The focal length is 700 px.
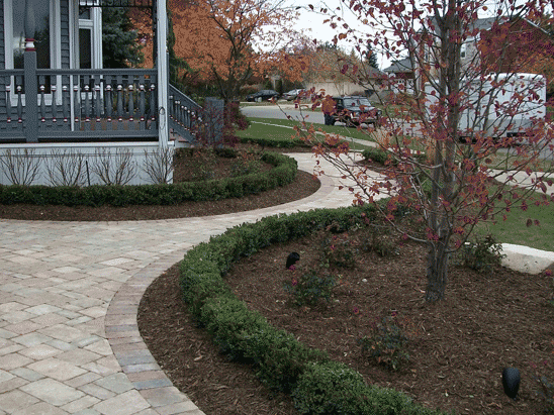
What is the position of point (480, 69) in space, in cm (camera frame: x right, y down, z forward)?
(138, -94, 479)

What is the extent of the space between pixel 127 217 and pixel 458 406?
20.4 ft

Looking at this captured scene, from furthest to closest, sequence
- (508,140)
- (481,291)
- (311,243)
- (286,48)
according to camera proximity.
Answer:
(286,48)
(311,243)
(481,291)
(508,140)

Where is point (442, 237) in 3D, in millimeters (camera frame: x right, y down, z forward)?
(1231, 226, 5273)

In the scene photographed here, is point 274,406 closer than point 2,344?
Yes

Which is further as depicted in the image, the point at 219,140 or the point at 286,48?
the point at 286,48

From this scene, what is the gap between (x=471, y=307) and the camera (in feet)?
17.6

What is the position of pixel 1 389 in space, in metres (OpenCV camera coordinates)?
(-1.65, 1.09, 4.11)

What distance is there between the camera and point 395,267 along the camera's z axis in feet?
21.7

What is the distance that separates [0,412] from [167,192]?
6114 millimetres

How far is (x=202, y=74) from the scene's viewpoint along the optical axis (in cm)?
2607

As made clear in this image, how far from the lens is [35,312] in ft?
18.0

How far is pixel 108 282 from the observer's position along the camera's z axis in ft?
20.8

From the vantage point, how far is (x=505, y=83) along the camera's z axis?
4.57m

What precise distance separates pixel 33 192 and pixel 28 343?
16.4 feet

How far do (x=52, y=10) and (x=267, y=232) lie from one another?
7.32 metres

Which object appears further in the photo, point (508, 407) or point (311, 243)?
point (311, 243)

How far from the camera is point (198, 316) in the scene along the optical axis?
5074 millimetres

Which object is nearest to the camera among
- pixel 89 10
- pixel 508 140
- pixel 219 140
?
pixel 508 140

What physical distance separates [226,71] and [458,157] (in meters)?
20.6

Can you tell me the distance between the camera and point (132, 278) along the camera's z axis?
6.45 metres

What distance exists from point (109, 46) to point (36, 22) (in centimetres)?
1434

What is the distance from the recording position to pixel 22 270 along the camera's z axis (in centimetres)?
665
